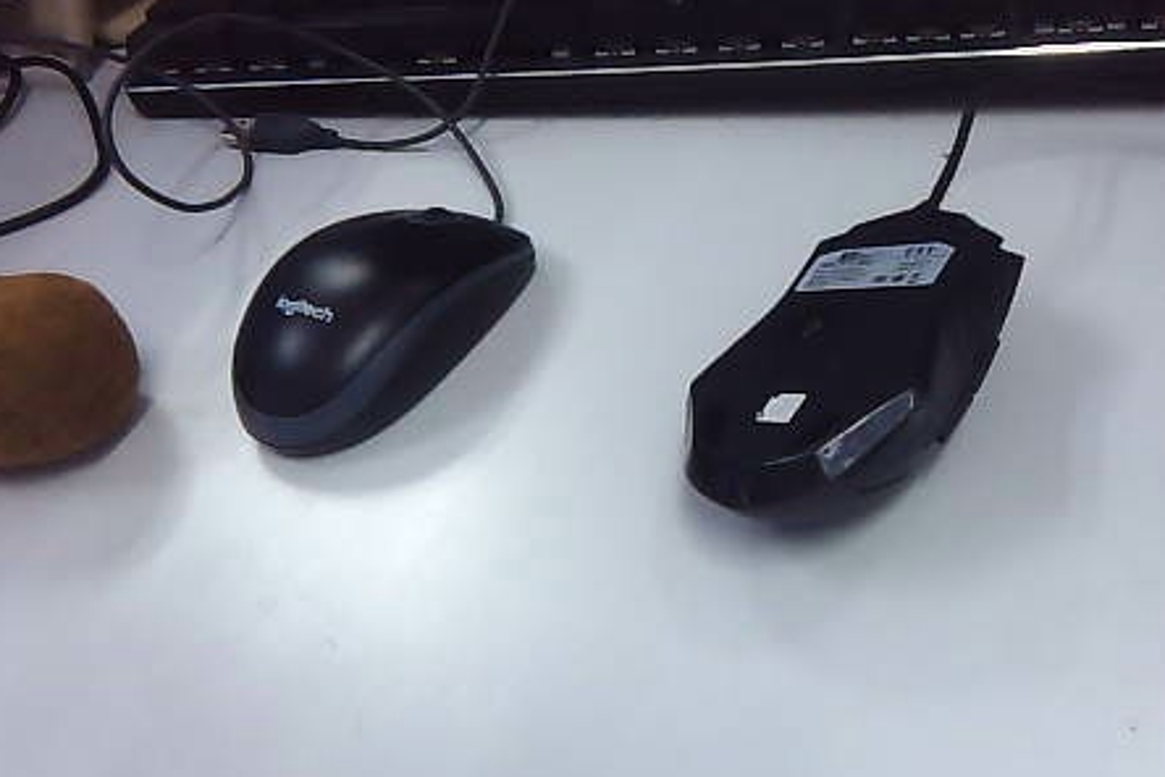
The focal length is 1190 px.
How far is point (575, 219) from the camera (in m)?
0.422
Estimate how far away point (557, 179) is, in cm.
43.9
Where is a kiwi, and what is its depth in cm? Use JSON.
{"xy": [11, 368], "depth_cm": 32.3}
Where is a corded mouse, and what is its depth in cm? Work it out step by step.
Location: (373, 308)
Endpoints: (249, 431), (465, 215)
Size in the image = √((465 - 249)² + (431 - 215)²) = 305 px
Real size ≈ 9.5 cm
Distance = focal length × real size / size in the image = 1190 × 9.5 / 305 = 37.1 cm
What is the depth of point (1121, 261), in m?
0.382
